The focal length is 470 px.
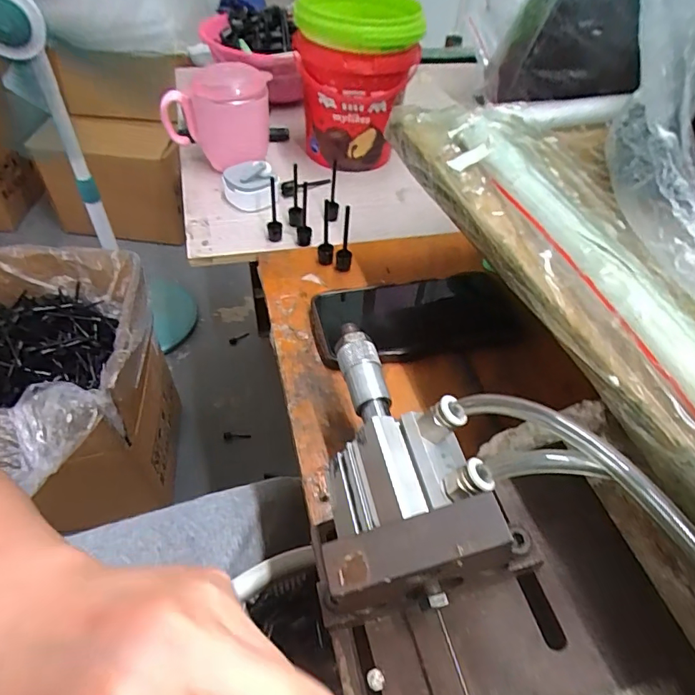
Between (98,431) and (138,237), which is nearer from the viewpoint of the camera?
(98,431)

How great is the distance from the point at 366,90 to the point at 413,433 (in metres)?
0.410

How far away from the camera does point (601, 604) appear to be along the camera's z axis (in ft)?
0.677

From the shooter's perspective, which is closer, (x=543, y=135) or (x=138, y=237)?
(x=543, y=135)

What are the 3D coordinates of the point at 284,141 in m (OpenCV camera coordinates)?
(-0.079, -0.258, 0.591)

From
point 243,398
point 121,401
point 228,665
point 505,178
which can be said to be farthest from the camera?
point 243,398

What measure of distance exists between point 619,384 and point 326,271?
29.6 cm

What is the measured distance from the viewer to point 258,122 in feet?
1.701

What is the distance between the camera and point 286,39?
630 millimetres

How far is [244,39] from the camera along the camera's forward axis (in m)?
0.638

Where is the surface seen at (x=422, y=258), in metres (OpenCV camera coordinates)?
(0.072, -0.085, 0.450)

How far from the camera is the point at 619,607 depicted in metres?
0.204

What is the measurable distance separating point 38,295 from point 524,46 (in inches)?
35.11

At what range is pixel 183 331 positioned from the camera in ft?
4.343

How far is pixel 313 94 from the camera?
1.701 feet

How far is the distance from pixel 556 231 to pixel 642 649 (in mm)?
190

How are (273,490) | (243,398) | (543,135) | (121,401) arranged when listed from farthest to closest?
(243,398) → (121,401) → (273,490) → (543,135)

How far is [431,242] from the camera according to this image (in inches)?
18.32

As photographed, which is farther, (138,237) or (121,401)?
(138,237)

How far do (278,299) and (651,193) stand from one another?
0.277 m

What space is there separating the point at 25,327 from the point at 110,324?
0.430 ft

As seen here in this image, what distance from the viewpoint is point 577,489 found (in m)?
0.225

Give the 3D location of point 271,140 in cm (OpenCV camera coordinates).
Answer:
(-9.6, -26.1, 59.5)
